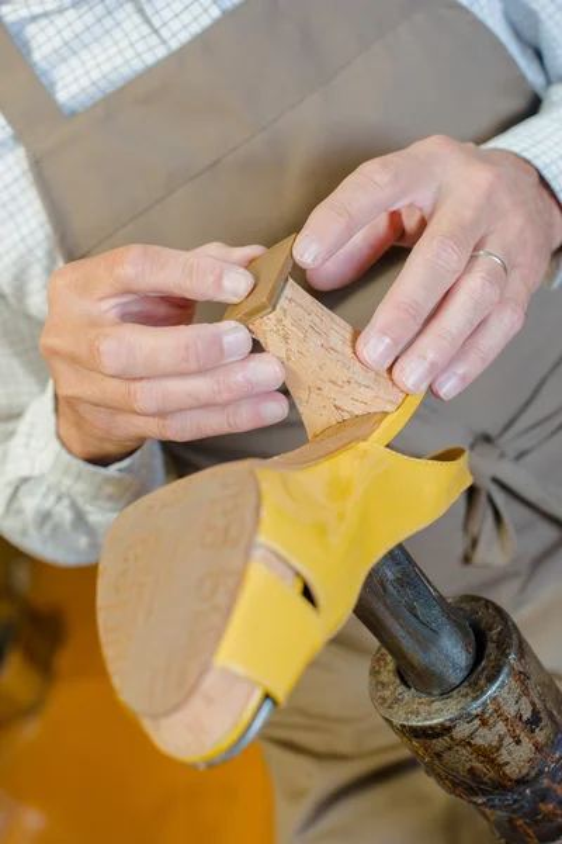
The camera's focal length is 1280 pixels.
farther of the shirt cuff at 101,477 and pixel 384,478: shirt cuff at 101,477
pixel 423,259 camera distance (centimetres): 42.6
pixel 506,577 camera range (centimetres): 54.3
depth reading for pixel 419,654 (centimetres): 39.0
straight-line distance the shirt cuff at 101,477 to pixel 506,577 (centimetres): 17.6
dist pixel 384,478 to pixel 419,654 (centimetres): 6.1
